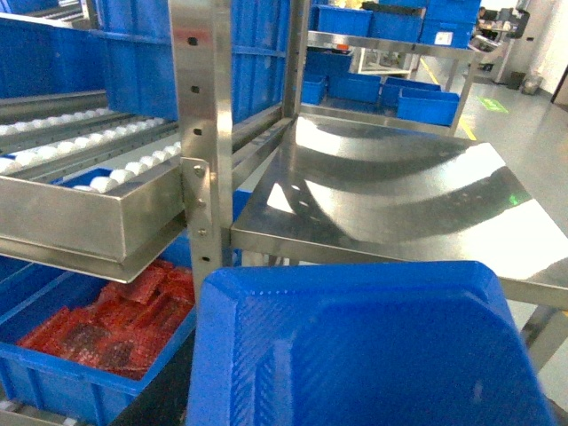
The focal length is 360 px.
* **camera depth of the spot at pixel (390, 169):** 0.800 metres
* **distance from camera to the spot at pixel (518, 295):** 0.510 metres
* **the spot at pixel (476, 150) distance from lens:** 0.957 metres
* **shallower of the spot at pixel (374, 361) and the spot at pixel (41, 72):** the spot at pixel (374, 361)
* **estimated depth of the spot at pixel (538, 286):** 0.498 metres
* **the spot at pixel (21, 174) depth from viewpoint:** 0.482 metres
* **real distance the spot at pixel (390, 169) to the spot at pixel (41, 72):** 0.828 metres
